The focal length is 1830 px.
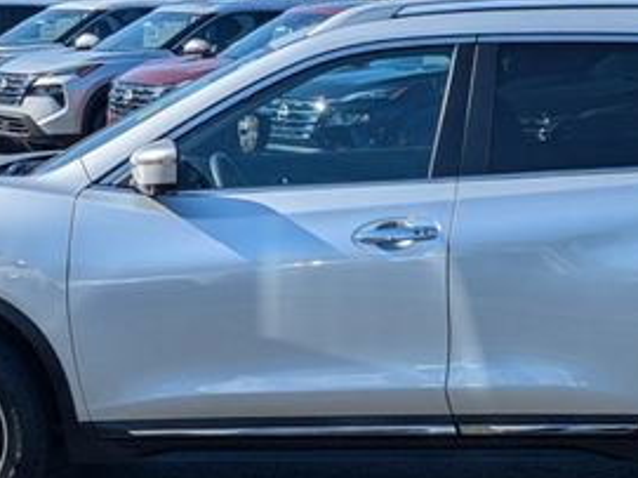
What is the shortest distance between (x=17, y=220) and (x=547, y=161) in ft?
5.60

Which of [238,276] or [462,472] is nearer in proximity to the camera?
[238,276]

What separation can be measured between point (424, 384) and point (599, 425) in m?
0.57

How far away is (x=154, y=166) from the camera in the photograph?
577 cm

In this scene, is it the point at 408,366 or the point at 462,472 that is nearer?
the point at 408,366

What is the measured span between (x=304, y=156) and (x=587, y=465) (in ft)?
6.41

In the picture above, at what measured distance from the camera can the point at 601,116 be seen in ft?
19.2

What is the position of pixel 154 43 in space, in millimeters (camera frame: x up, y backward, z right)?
(2092, -19656, -1761)

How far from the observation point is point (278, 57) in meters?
5.99

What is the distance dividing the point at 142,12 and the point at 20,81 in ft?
8.13

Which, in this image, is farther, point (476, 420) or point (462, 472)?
point (462, 472)

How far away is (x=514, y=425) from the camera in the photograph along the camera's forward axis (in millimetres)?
5773

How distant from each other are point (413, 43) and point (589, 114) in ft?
2.04

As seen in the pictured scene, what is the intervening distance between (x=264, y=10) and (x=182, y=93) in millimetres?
13551

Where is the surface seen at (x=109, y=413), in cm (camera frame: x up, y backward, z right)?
(-56, -588, -67)

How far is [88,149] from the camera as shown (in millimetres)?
6123

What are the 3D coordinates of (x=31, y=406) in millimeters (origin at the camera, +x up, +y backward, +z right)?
(-534, -5883, -916)

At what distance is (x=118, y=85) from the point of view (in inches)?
708

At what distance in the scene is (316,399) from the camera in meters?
5.79

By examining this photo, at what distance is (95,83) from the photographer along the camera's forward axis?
743 inches

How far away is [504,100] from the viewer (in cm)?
589
